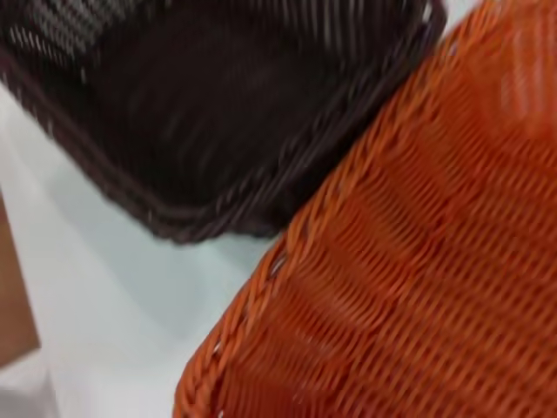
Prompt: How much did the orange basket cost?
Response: I can't tell the price of the orange basket from a photo.

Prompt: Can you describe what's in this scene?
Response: Two woven baskets, one orange and one dark brown, sit close together on a white surface. Both have braided rims, and the picture is somewhat blurry. A patch of brown shows at the left edge.

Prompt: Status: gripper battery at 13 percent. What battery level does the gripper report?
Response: 13 percent

Prompt: distance from camera to point (137, 31)? Round it.
Response: 0.45 m from the camera.

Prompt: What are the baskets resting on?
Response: A white surface

Prompt: Pick the farther one: the brown basket at (218, 96) or the orange basket at (418, 262).
Response: The farther one is the brown basket.

Prompt: Which is farther out, point (124, 18) or point (468, 233)?
Response: It's point (124, 18).

